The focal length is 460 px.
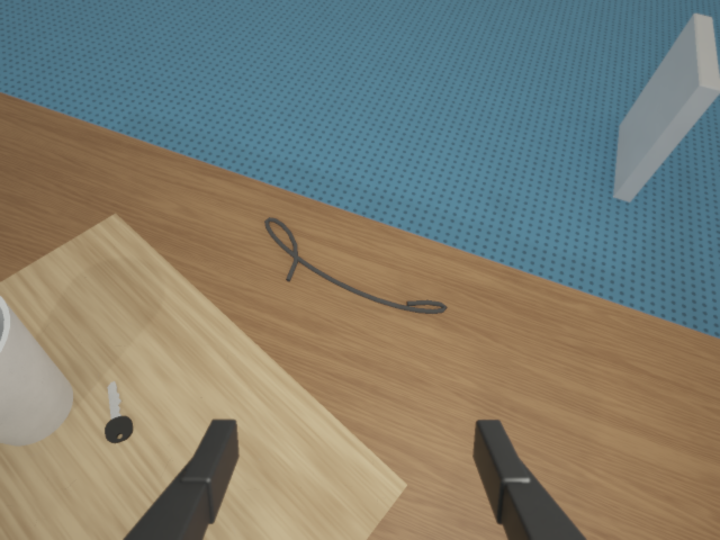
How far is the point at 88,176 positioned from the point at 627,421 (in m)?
0.550

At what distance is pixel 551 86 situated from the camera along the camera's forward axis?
1794mm

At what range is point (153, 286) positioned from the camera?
0.408 m

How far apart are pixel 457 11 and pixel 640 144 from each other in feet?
3.596

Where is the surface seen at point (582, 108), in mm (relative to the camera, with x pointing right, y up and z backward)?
(829, 603, -1728)

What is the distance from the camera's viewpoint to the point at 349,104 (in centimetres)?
163.8

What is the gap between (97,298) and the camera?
0.397 m

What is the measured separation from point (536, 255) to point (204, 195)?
107.5cm

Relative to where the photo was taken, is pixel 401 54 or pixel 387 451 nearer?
pixel 387 451

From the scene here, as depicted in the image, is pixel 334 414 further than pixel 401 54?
No

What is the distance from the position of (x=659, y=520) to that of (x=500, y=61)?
1871 millimetres

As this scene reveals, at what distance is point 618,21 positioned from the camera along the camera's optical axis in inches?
83.41

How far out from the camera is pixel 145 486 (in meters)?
0.320

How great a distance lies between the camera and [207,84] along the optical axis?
1.637 metres

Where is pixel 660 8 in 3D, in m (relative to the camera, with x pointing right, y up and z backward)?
(1.446, 1.257, -2.225)

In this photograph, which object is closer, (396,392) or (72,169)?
(396,392)

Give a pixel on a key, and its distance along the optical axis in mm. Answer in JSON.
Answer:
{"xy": [117, 420], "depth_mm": 340}

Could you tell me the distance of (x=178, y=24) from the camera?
1835 millimetres
